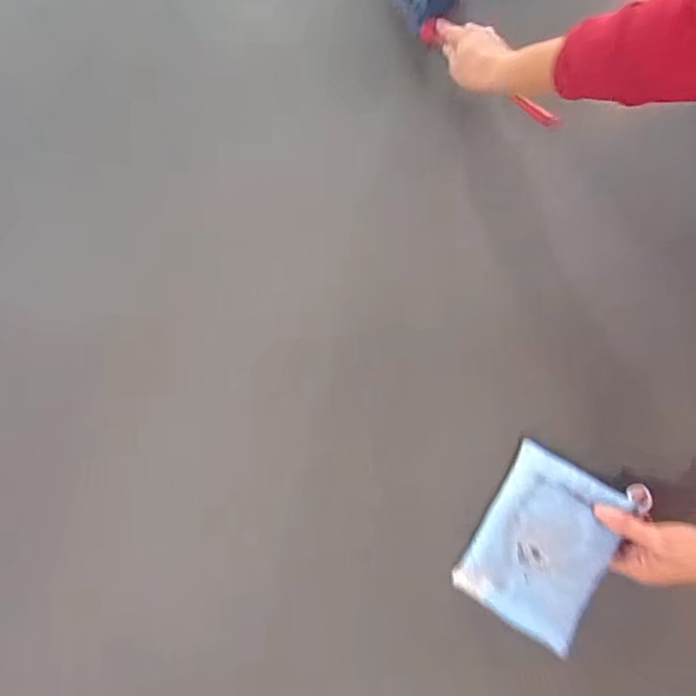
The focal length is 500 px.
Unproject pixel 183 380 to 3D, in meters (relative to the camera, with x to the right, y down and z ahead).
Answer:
(-0.177, 0.035, 0.533)

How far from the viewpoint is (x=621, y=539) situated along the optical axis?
1.554ft

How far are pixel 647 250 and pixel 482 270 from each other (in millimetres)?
162

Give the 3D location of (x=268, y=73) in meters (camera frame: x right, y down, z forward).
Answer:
(-0.113, -0.388, 0.702)

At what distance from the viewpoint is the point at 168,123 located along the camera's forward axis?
0.75m

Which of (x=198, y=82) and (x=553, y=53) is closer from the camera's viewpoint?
(x=553, y=53)

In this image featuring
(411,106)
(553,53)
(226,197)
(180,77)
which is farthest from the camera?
(226,197)

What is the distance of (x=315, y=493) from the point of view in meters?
0.53

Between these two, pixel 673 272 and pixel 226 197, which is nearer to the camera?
pixel 673 272

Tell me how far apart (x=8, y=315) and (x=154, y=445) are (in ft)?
1.21

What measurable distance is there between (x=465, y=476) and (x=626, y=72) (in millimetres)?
404

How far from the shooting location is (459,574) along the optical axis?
0.51 meters

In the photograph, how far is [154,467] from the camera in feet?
1.68

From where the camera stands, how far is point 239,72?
0.70m

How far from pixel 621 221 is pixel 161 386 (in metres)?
0.50

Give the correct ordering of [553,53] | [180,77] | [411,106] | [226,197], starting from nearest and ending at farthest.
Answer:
[553,53]
[180,77]
[411,106]
[226,197]

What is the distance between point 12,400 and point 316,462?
0.989 ft

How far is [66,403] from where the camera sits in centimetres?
49.1

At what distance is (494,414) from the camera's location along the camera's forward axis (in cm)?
55.5

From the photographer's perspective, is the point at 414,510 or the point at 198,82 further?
the point at 198,82

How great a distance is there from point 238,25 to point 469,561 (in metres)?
0.70

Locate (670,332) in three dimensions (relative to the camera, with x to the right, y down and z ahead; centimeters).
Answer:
(33.3, -1.6, 51.3)

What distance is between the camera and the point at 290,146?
0.81m
